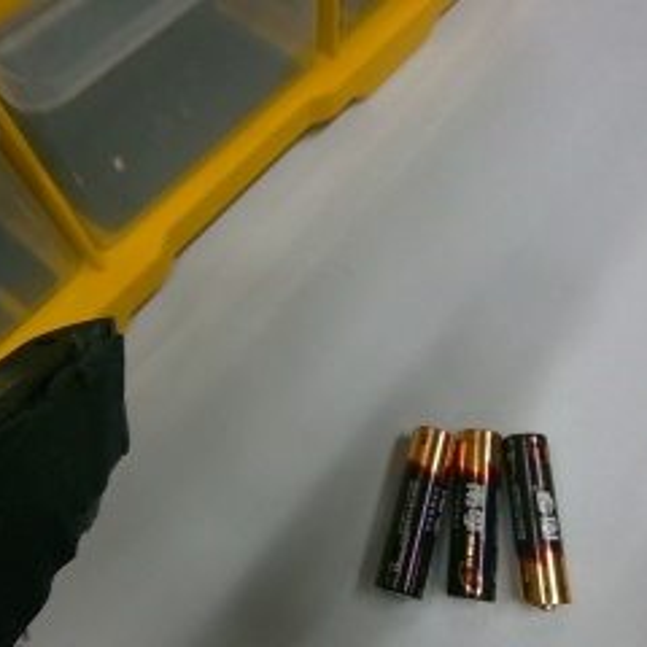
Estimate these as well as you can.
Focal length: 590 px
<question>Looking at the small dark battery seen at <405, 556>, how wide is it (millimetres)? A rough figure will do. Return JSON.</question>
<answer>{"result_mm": 13}</answer>
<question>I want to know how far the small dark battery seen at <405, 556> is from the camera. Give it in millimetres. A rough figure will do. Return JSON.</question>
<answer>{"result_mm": 166}</answer>
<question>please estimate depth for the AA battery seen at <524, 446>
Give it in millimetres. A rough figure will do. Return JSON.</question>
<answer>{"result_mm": 179}</answer>
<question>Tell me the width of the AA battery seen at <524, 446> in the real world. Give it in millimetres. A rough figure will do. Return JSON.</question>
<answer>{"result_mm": 13}</answer>
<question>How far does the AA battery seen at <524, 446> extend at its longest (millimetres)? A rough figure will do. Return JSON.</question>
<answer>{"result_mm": 48}</answer>
